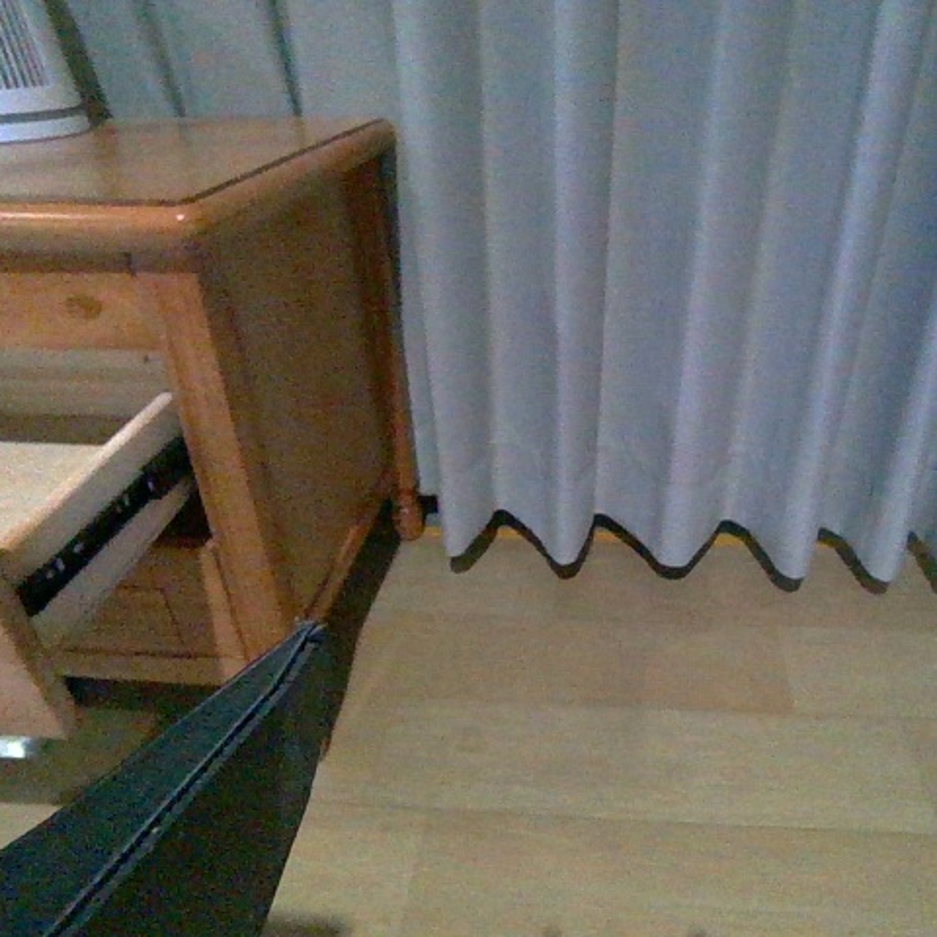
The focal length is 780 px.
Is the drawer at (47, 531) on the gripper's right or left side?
left
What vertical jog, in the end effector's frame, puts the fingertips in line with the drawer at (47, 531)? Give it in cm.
16.6 down
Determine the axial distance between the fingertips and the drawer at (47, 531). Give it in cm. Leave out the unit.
27.2
